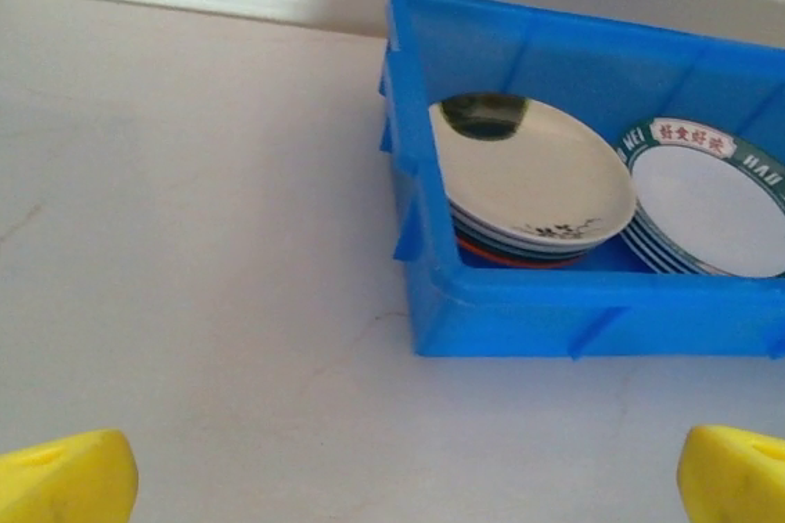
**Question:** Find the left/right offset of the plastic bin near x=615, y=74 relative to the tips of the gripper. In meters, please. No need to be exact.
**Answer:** Right: 0.17 meters.

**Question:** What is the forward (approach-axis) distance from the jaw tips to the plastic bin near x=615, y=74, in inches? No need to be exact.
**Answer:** 15 inches.

